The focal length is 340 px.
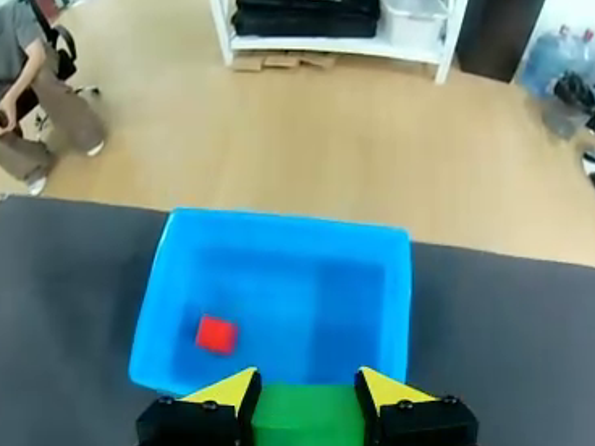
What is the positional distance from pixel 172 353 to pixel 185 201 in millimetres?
1077

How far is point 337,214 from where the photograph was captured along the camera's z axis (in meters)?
1.231

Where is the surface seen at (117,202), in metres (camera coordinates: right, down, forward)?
(-0.811, -0.104, 1.390)

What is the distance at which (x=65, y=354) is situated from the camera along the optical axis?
1.080 ft

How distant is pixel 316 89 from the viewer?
1556 millimetres

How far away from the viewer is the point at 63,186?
1446mm

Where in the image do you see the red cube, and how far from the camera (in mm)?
[215,335], 300 mm

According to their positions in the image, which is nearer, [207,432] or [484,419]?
[207,432]

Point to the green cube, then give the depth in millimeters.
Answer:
[308, 443], 79 millimeters

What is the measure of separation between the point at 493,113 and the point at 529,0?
0.643 meters

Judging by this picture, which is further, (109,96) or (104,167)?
(109,96)

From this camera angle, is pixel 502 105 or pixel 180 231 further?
pixel 502 105

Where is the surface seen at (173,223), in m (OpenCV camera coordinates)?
(-0.119, -0.001, 0.314)

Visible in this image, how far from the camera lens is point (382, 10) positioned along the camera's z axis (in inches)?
55.25

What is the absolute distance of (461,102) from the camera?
1478 millimetres

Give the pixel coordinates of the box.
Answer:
(308, 243)

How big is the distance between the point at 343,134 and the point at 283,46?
597mm

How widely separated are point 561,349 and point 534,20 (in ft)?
5.472

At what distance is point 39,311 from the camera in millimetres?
358

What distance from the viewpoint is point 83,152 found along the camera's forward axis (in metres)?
1.503
